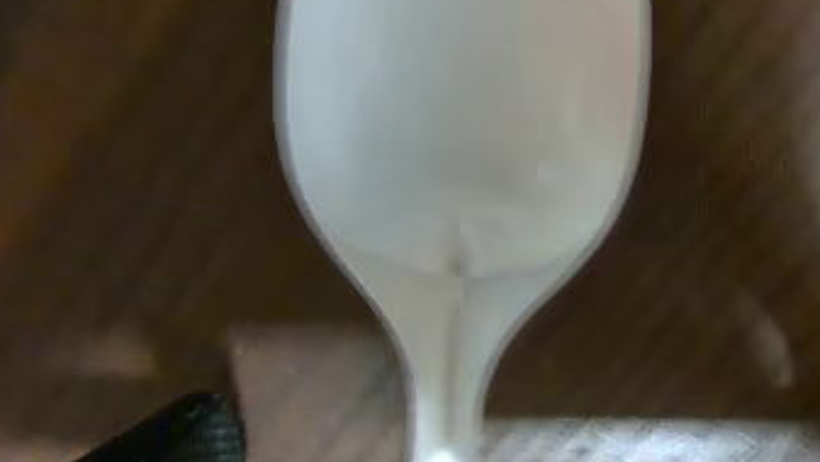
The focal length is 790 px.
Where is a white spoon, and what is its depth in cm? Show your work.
Pixel: (465, 47)
Edges: (285, 170), (631, 170)
Apparent size = 631 - 285 = 346 px
Real size ≈ 3.8 cm
Distance from the camera = focal length × real size / apparent size = 790 × 3.8 / 346 = 8.7 cm
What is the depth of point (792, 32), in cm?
8.3
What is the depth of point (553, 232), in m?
0.090
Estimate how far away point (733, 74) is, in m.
0.084
